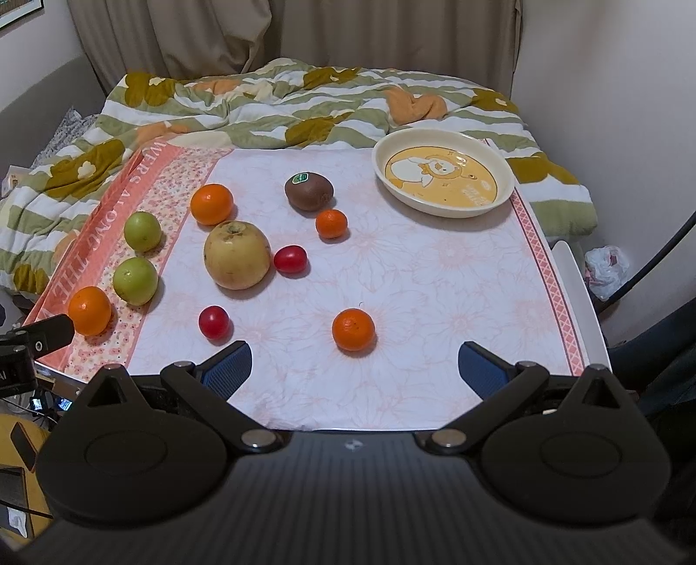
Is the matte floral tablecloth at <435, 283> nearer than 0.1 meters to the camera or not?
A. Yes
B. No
B.
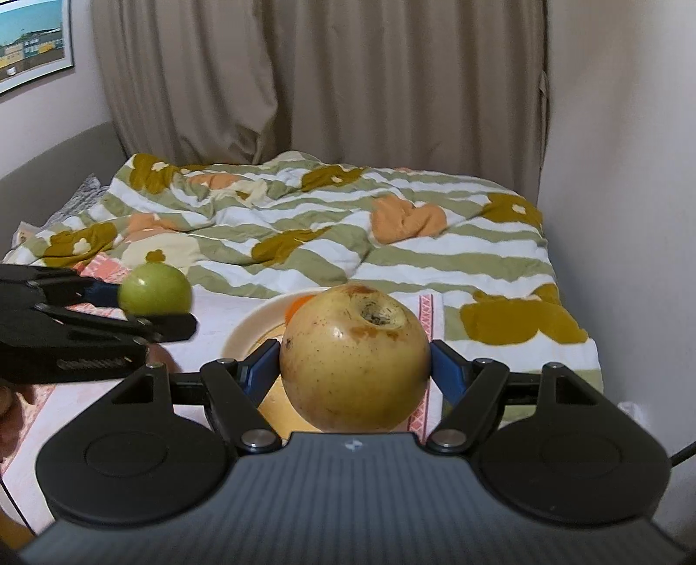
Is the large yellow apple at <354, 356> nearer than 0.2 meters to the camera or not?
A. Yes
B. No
A.
